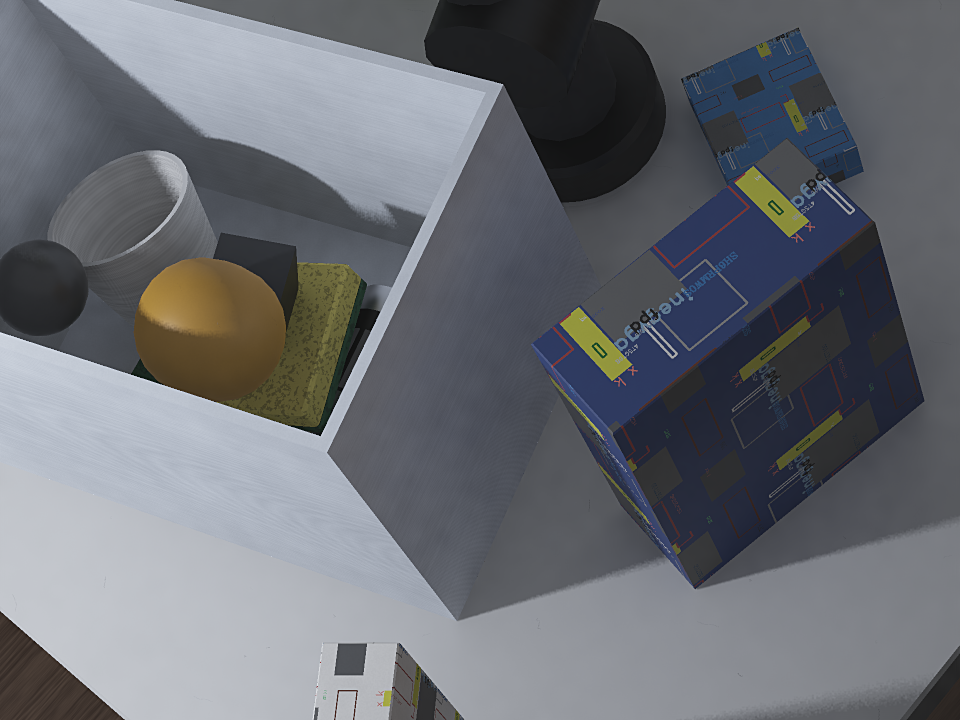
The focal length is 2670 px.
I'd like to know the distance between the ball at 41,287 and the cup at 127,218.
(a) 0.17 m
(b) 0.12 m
b
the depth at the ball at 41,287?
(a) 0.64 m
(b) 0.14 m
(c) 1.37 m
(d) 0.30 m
c
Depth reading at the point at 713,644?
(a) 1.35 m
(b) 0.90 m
a
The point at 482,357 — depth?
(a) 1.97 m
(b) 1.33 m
b
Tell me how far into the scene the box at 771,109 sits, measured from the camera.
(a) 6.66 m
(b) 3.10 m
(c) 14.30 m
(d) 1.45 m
d
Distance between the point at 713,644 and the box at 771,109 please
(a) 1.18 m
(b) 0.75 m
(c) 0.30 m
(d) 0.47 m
c
